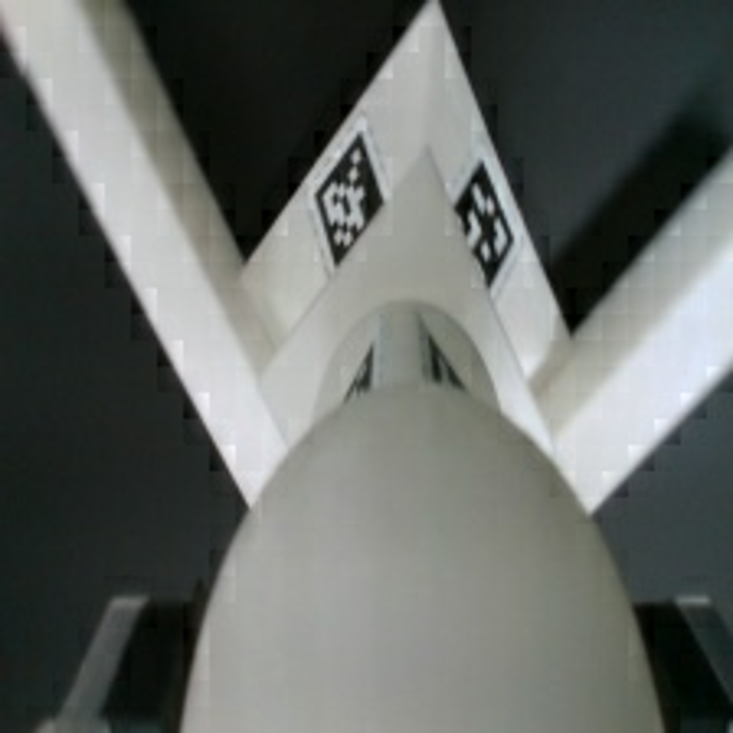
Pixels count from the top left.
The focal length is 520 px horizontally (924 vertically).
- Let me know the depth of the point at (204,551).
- 21.7 cm.
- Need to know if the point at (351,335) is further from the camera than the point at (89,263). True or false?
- False.
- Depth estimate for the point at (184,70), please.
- 18.2 cm.
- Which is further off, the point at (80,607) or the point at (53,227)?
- The point at (80,607).
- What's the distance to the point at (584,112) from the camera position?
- 17.7 cm.
